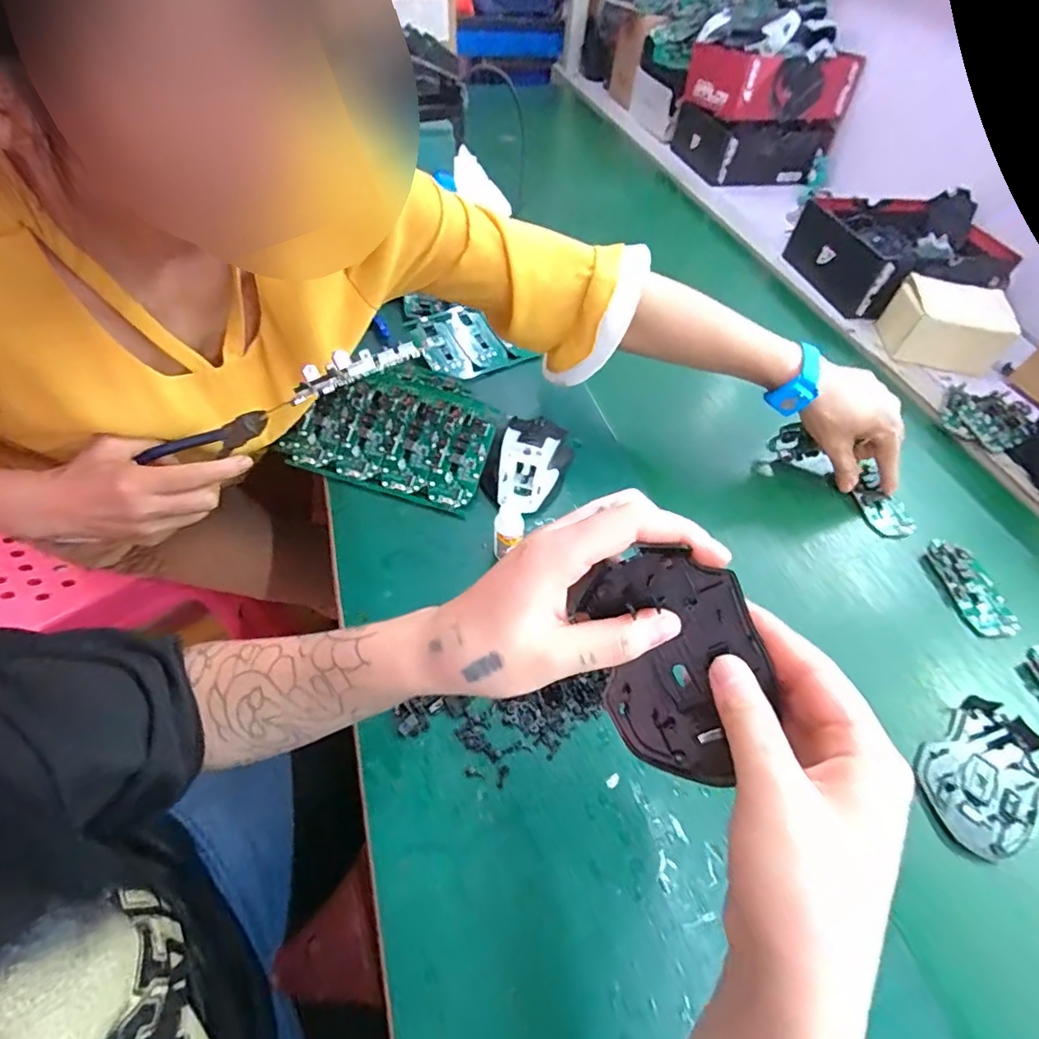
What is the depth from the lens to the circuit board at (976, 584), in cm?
50.5
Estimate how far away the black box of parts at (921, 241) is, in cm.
82.4
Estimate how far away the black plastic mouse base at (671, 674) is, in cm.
25.1
